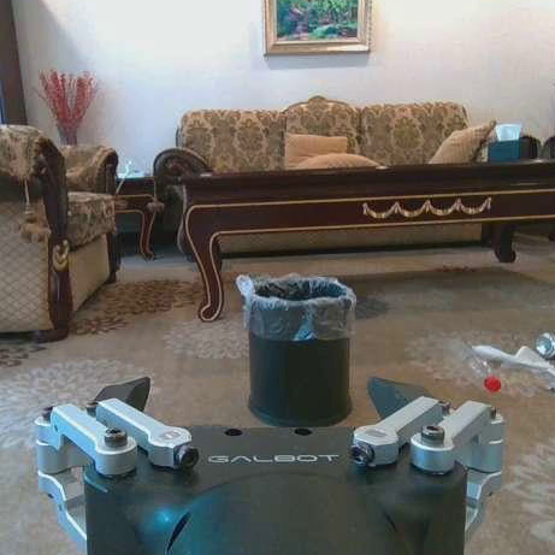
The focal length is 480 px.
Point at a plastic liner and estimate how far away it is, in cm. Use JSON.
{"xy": [294, 307], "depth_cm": 90.5}
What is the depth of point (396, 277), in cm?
223.0
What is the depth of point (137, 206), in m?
2.91
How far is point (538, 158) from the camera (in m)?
2.84
